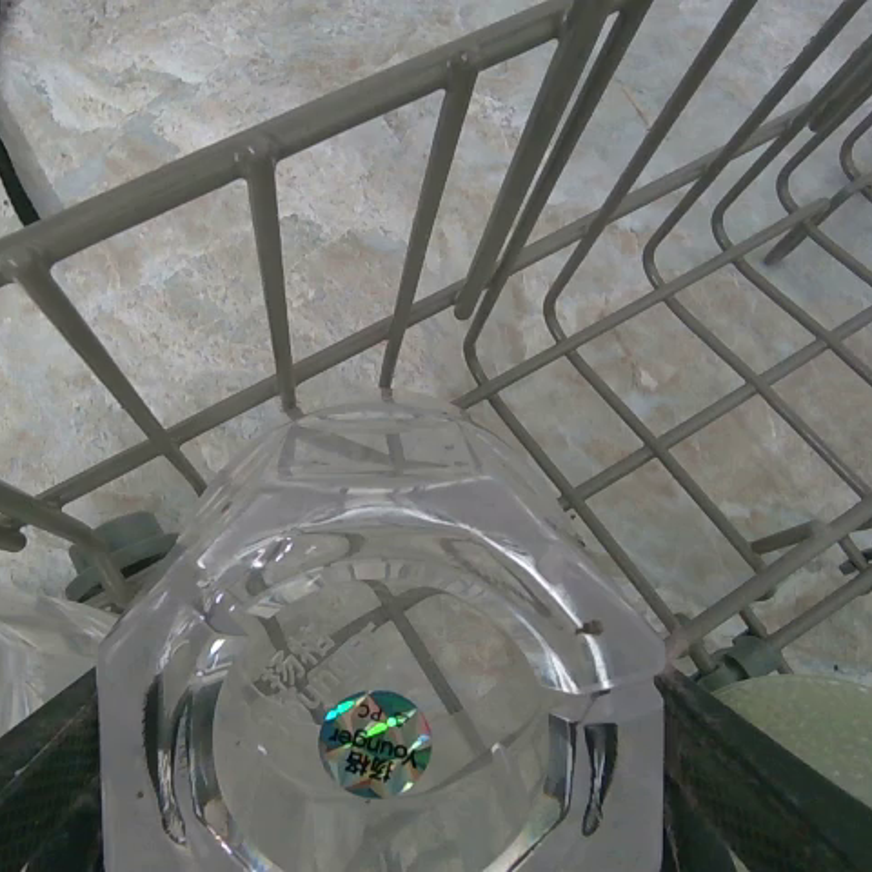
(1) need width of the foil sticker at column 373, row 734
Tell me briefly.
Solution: roughly 0.014 metres
